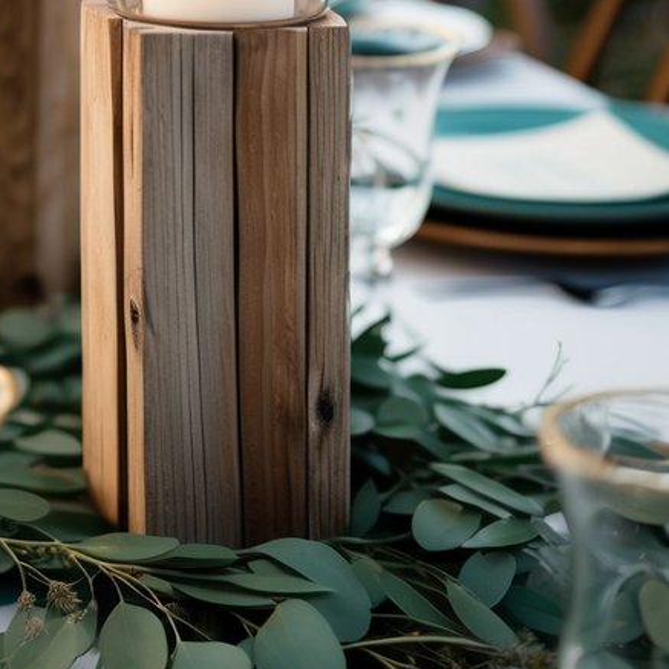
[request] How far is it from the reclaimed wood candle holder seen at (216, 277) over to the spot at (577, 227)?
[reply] 0.5 metres
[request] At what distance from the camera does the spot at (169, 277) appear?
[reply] 1.2 metres
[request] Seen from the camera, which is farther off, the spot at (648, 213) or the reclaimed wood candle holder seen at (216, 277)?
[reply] The spot at (648, 213)
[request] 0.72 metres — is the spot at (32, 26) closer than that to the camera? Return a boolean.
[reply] False
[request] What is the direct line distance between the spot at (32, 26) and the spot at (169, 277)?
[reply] 0.3 metres
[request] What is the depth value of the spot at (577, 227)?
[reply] 1.6 metres
